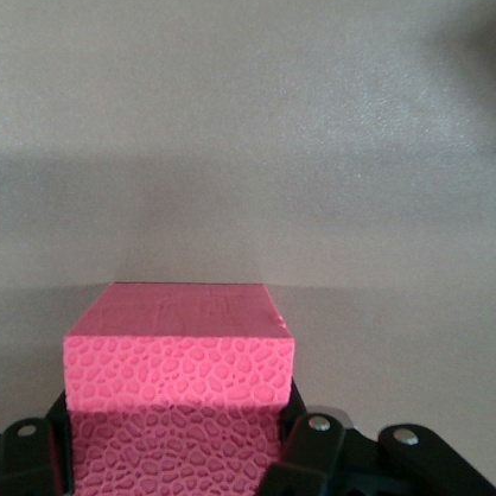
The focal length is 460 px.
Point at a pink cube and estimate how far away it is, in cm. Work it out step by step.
Location: (178, 370)
Edge pixels: (67, 389), (288, 389)
Span in pixels = 288 − 67 = 221 px
True span ≈ 5.7 cm
Distance = focal length × true span / span in pixels = 460 × 5.7 / 221 = 11.9 cm
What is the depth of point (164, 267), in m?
0.18
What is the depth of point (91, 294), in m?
0.18
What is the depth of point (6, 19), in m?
0.17
